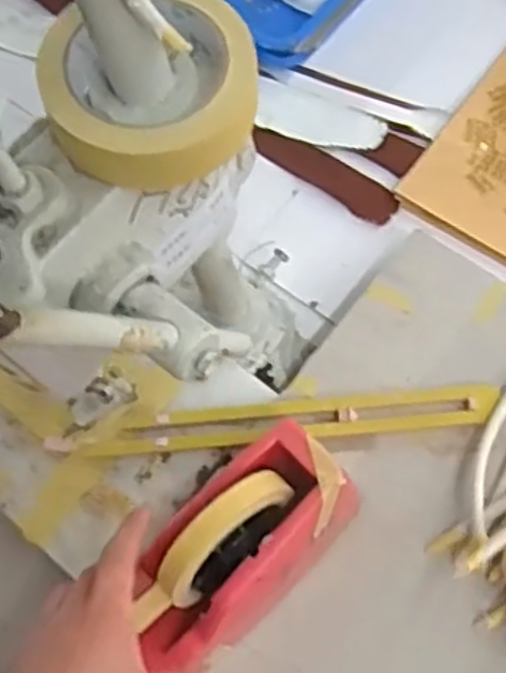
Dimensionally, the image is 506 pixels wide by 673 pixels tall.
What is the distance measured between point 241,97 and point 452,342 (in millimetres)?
311

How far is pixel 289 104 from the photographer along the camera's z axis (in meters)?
0.799

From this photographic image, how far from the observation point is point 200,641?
52.6 centimetres

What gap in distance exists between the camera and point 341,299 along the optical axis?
0.728 meters

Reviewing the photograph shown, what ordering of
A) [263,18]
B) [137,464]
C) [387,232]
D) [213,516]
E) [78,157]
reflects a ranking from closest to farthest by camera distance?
[78,157] < [213,516] < [137,464] < [387,232] < [263,18]

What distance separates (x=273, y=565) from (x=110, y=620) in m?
0.107

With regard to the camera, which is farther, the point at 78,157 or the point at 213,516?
the point at 213,516

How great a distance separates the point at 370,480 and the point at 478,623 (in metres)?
0.124

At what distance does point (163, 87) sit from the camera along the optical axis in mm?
429

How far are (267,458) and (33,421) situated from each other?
0.701ft

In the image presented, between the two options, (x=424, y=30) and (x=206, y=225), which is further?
(x=424, y=30)

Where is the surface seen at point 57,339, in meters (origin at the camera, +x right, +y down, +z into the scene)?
(-0.078, 0.001, 0.341)

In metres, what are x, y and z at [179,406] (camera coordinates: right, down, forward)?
(-0.056, 0.054, 0.648)

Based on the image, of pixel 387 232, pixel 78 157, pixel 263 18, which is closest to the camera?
pixel 78 157

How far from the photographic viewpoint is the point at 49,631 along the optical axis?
1.517 feet

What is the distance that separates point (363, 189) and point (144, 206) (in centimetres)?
34.8

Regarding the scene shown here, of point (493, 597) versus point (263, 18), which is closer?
point (493, 597)

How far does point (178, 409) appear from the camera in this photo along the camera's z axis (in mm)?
639

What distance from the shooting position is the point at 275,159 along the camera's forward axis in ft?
2.568

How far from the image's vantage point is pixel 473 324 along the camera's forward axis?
2.141 ft

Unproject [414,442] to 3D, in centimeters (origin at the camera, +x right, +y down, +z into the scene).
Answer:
(12.0, 7.9, 61.1)

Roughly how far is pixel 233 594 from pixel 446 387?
0.229m

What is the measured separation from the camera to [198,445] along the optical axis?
0.636 metres
